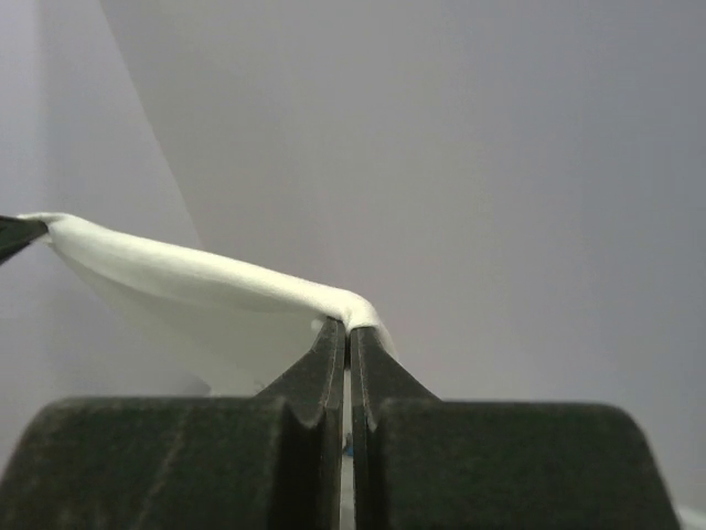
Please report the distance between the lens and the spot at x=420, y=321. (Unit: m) Approx. 0.644m.
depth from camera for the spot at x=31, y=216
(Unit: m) Approx. 0.444m.
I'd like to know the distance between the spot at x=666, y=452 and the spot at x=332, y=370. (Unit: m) Approx. 0.577m.
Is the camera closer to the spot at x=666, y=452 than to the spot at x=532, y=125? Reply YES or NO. NO.
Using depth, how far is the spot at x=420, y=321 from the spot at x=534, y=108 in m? Approx. 0.335m.
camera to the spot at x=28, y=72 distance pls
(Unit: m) Approx. 0.665m.
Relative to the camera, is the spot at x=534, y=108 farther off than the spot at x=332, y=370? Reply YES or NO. YES.
